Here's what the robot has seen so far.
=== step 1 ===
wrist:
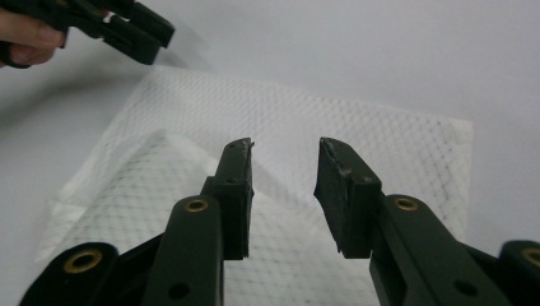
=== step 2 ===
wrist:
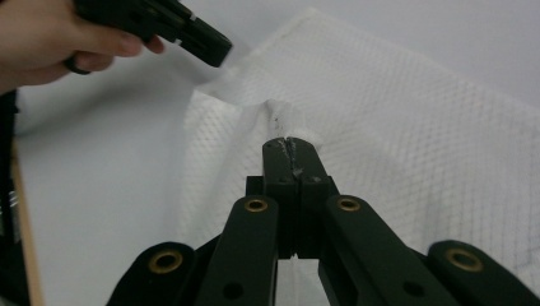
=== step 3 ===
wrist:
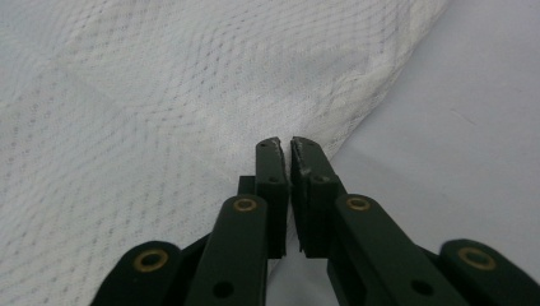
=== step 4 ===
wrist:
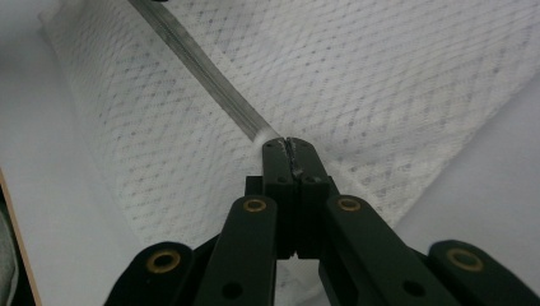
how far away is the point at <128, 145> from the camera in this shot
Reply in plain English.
Somewhere near 15.7 centimeters.
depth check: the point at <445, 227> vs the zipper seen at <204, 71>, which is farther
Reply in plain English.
That's the zipper seen at <204, 71>.
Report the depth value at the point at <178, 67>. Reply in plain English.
About 16.4 centimeters.
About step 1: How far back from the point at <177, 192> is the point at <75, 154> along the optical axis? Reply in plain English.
The gap is 4.6 centimeters.
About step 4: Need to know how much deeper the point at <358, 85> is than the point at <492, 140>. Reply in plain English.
The point at <358, 85> sits 2.6 centimeters further back.
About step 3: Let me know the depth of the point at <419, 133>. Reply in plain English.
Roughly 11.2 centimeters.
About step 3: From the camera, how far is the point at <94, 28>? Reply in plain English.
Around 16.0 centimeters.
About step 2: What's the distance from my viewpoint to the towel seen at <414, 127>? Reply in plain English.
21.0 centimeters from the camera.
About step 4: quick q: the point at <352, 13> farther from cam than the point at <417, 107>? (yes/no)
yes
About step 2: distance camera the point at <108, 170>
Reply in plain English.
The point at <108, 170> sits about 25.7 centimeters away.
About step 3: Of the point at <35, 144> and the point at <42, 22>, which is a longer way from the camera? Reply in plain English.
I think the point at <42, 22>.
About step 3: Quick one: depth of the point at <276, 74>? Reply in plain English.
Depth: 12.9 centimeters.
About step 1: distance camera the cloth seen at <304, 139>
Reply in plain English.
21.3 centimeters from the camera.
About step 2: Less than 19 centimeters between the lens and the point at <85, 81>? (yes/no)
no
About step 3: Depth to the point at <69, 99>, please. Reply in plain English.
14.7 centimeters.
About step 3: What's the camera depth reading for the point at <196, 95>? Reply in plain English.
Close to 12.5 centimeters.
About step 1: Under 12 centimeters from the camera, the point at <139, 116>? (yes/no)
no
